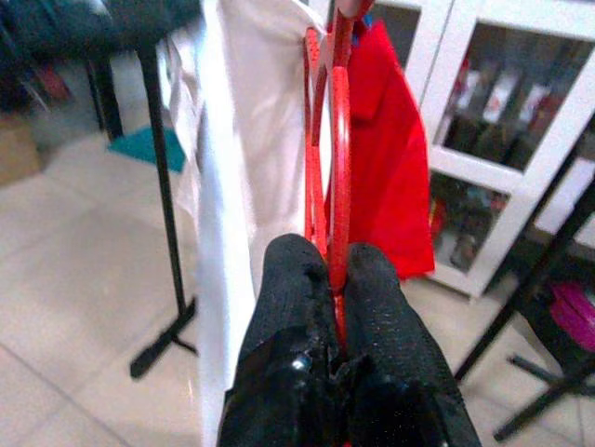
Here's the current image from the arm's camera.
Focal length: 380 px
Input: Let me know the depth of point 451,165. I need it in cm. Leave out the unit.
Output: 101.6
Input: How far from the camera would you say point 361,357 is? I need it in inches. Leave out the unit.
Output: 2.4
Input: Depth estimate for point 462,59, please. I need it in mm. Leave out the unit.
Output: 884
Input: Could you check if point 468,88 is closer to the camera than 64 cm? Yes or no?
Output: no
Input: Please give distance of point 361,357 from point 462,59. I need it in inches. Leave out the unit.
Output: 39.1
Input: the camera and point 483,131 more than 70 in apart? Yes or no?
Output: no
